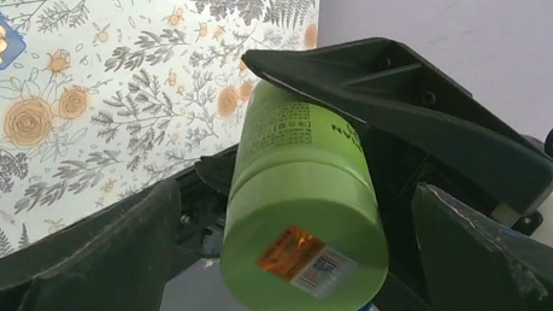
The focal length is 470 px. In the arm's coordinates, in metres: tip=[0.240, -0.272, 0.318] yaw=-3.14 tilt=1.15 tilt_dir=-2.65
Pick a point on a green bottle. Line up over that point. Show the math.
Green bottle: pixel (305, 245)
Going straight down, the gripper lands at: (295, 192)
Offset right in the picture ≈ -0.016 m (measured in the arm's xy plane; from this camera angle, the point appears right of the landing spot)
Offset up in the picture ≈ -0.005 m
Picture right, in the arm's axes = (cos(yaw), sin(yaw)) = (cos(-3.14), sin(-3.14)) = (-1.000, -0.002)
Picture up, in the arm's axes = (-sin(yaw), cos(yaw)) = (0.002, -1.000)
Move = offset right × picture right + offset up × picture up = -0.016 × (-1.000, -0.002) + (-0.005) × (0.002, -1.000) = (0.016, 0.005) m
Target = tip + move = (0.240, -0.272) + (0.016, 0.005) = (0.256, -0.267) m
Distance to move = √(0.016² + 0.005²) = 0.017 m
Lined up already (within 0.02 m)? 0.017 < 0.02, so yes
